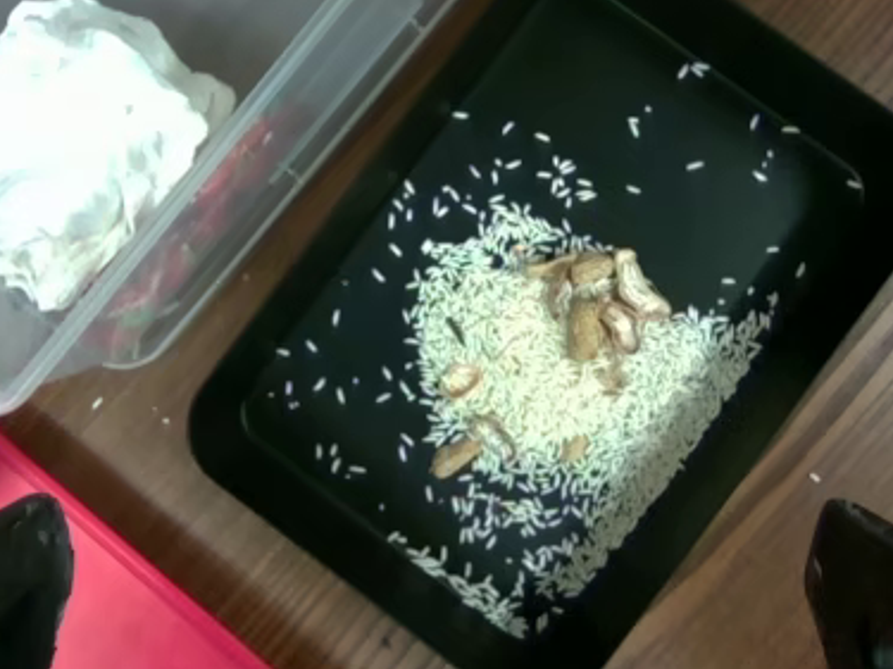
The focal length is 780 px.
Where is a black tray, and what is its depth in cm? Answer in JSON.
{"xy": [606, 17], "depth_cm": 33.6}
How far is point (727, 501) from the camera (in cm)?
32.7
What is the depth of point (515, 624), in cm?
32.6
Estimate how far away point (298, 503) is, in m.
0.321
